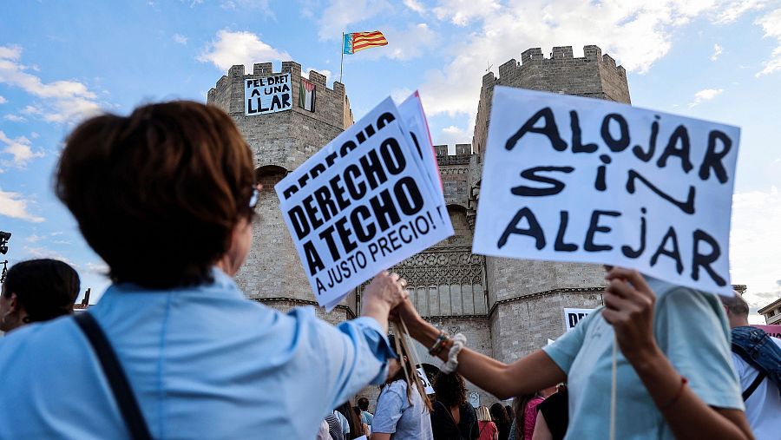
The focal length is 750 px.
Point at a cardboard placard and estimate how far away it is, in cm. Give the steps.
Pixel: (608, 188)
Edges: (486, 160), (728, 214)
Span in the image = √((728 − 486)² + (214 − 160)²) = 248 px
True span ≈ 66.0 cm
Depth = focal length × true span ÷ span in the image = 750 × 66.0 ÷ 248 = 199.6 cm
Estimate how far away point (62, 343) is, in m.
1.854
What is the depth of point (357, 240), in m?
2.136
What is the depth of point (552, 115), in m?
2.028
